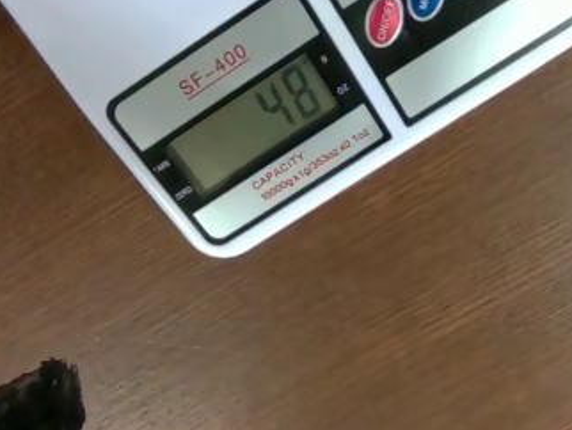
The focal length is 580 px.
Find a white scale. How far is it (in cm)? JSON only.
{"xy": [272, 22], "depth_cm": 16.7}
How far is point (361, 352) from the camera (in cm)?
21.8
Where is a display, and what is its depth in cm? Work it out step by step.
Position in the image: (286, 100)
Edges: (183, 169), (321, 78)
Size in pixels = √((321 - 183)² + (169 - 78)²) = 165 px
Physical size ≈ 5.1 cm
Depth = focal length × physical size / size in pixels = 580 × 5.1 / 165 = 17.9 cm
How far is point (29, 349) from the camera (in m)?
0.211
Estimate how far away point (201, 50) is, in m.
0.168
